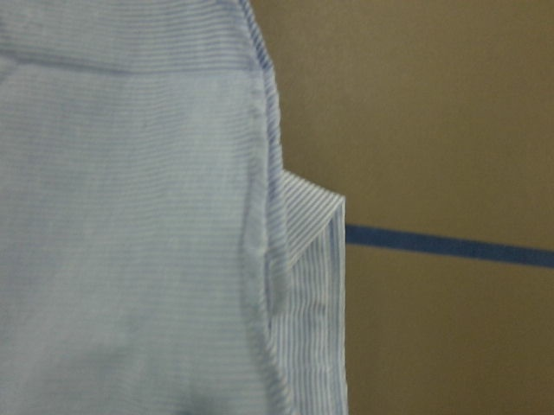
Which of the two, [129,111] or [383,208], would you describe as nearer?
[129,111]

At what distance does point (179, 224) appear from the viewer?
0.17 meters

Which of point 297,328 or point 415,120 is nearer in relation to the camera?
point 297,328

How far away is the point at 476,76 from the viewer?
230 millimetres

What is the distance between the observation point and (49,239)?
16.7 cm

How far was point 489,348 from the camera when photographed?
0.701 feet

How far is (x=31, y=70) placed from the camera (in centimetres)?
17.2

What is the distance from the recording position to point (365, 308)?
20.0 cm

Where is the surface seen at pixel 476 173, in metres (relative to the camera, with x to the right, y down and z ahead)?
(0.111, -0.018, 0.224)

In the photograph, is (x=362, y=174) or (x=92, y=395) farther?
(x=362, y=174)

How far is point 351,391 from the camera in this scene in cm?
19.4

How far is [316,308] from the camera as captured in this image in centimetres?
19.1

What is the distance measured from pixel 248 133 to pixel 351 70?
72 millimetres

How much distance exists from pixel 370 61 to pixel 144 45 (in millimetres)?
116

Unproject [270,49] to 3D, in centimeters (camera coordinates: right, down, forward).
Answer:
(-0.4, -7.9, 20.2)

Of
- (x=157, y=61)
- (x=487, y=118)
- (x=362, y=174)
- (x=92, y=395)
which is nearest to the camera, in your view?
(x=92, y=395)

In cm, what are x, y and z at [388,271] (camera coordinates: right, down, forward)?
(5.6, 3.4, 20.5)

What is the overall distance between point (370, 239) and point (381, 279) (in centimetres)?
2.1

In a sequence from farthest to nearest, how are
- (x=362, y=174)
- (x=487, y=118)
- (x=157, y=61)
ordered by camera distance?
(x=487, y=118)
(x=362, y=174)
(x=157, y=61)

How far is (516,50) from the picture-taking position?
23.9 cm

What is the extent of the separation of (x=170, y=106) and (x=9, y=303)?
0.10 meters

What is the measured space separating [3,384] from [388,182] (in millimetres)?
193

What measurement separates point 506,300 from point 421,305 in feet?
0.17
